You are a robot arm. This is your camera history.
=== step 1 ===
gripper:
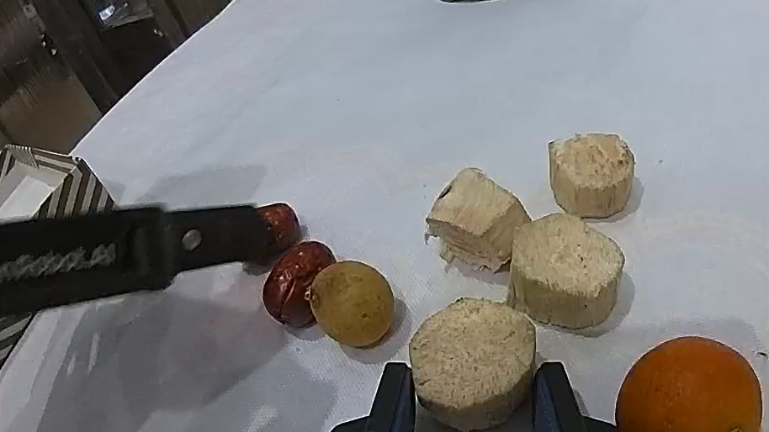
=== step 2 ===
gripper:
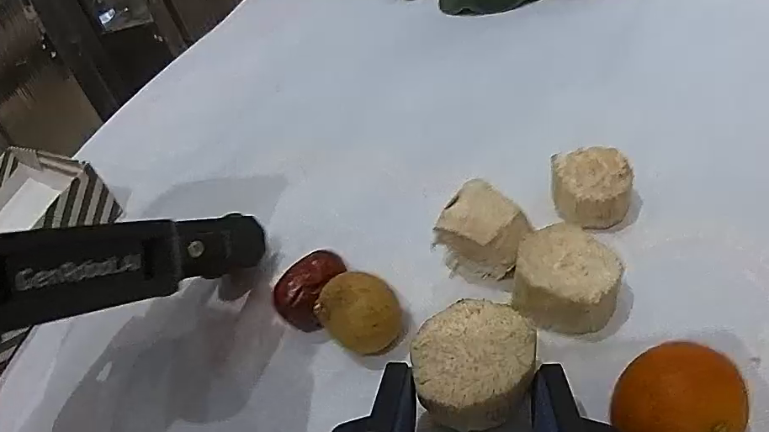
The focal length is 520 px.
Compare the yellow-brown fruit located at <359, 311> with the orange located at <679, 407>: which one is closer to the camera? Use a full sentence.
Between the yellow-brown fruit located at <359, 311> and the orange located at <679, 407>, the lens is nearest to the orange.
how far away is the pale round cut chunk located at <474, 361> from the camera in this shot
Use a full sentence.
Relative to the camera, the pale round cut chunk located at <474, 361> sits at a depth of 0.116 m.
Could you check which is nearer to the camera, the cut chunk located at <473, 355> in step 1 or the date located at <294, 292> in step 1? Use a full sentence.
Between the date located at <294, 292> in step 1 and the cut chunk located at <473, 355> in step 1, the nearer to the camera turns out to be the cut chunk.
